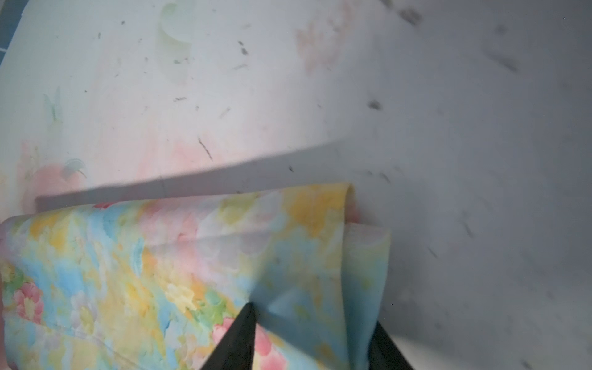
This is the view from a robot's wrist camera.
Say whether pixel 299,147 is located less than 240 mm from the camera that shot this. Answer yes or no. Yes.
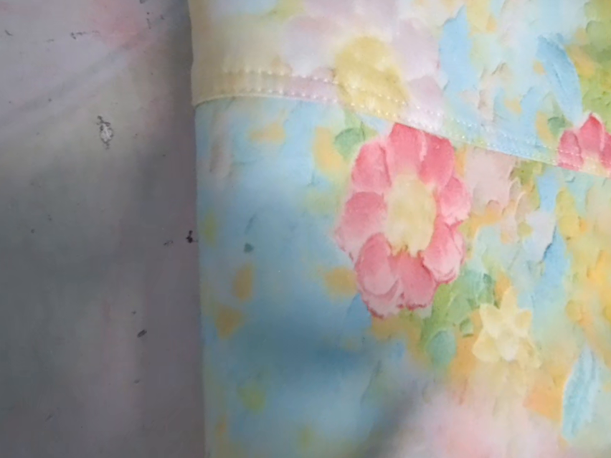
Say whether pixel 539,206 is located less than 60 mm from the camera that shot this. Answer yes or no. No.
